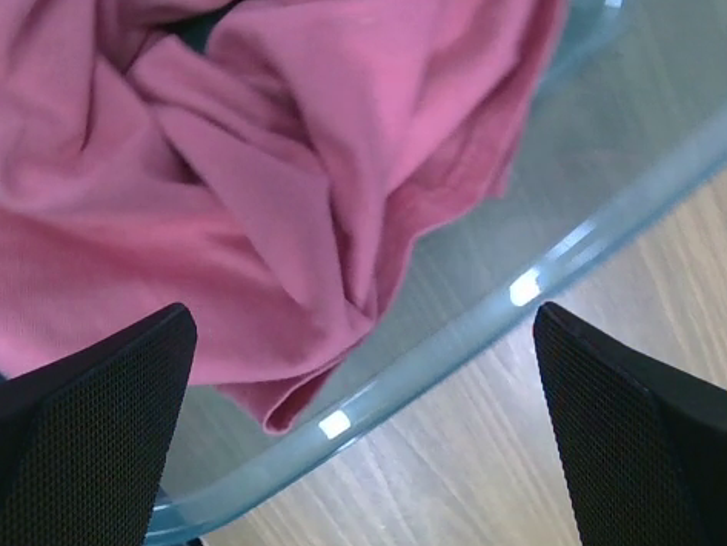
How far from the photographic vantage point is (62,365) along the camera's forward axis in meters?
0.108

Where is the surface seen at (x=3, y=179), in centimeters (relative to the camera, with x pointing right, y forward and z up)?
(-9.5, 16.0, 2.5)

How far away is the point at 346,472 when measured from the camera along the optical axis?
0.304m

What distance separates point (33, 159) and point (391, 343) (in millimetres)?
170

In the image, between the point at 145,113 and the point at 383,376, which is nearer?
the point at 145,113

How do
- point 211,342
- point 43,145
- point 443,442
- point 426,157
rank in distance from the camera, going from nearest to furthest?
point 43,145 < point 211,342 < point 426,157 < point 443,442

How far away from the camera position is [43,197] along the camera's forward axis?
0.538 ft

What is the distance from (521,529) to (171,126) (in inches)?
10.58

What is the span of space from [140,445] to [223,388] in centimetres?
8.9

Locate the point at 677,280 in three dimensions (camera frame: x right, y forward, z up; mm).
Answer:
(152, 285, -4)

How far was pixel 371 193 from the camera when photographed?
18.8 cm

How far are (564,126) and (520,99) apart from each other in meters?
0.052

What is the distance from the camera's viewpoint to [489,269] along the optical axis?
0.906ft

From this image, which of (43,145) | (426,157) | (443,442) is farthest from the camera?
(443,442)

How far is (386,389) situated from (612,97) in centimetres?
16.3

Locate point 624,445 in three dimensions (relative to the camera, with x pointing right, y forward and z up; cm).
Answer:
(4.2, 9.5, -2.7)

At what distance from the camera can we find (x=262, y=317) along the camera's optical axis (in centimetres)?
19.5

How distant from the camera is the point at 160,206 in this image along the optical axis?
0.186 meters

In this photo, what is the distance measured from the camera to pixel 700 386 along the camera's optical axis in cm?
9.2

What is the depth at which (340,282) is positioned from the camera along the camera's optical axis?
19.1 centimetres

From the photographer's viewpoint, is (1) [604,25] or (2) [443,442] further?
(2) [443,442]

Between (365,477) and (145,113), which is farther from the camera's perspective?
(365,477)

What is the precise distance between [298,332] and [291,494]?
0.147 metres
